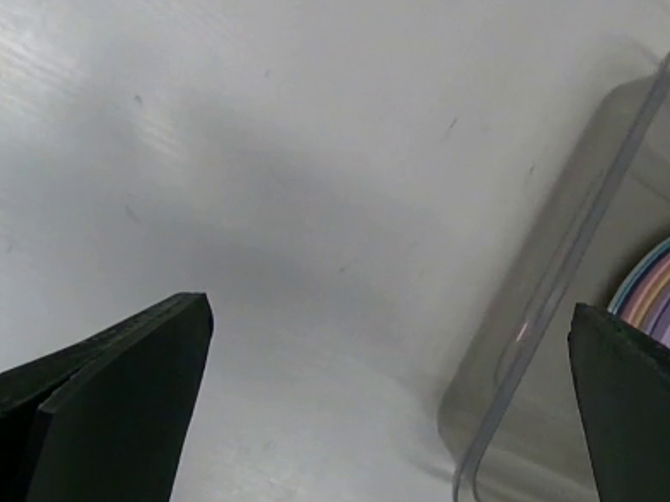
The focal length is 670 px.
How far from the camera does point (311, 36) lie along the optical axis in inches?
13.94

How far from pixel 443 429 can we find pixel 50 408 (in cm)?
36.9

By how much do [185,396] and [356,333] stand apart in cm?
26.0

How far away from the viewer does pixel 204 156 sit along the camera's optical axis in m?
0.350

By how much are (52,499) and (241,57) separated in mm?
285

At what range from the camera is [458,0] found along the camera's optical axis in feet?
1.228

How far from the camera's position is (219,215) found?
14.13 inches

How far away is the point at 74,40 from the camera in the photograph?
32.2cm

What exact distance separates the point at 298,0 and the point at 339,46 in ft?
0.103

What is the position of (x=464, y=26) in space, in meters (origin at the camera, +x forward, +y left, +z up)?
(0.378, -0.075, 0.129)

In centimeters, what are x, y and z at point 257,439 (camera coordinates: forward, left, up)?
(39.2, 4.3, -10.8)

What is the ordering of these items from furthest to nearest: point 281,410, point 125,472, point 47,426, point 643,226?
point 643,226, point 281,410, point 125,472, point 47,426

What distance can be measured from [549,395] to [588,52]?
0.758ft

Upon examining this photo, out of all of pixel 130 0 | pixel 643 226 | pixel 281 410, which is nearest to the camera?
pixel 130 0

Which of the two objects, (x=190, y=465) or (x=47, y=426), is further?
(x=190, y=465)

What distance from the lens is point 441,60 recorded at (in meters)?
0.379

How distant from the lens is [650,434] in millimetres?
93

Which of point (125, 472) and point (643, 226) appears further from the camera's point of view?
point (643, 226)

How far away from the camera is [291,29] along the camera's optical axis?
1.148 ft

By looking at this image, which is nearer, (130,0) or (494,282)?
(130,0)

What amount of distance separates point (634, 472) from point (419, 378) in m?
0.320

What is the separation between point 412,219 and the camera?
393mm

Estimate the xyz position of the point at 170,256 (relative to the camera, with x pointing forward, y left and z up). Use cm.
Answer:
(35.6, 8.3, -0.3)
